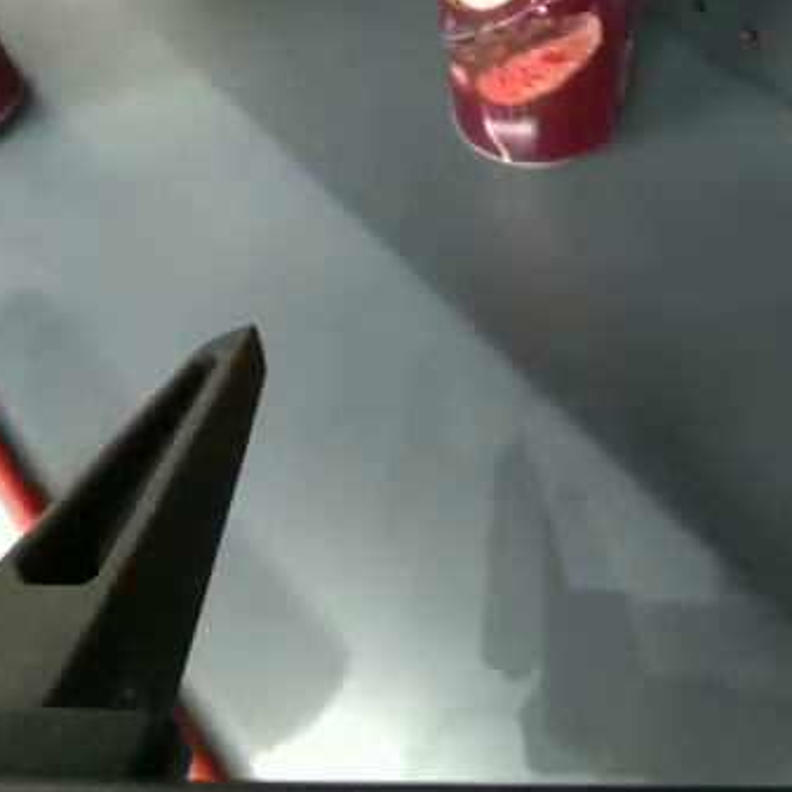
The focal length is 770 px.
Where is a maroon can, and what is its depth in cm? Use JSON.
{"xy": [537, 10], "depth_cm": 23.4}
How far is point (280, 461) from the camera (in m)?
0.26
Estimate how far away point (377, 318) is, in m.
0.28
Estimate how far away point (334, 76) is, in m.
0.33
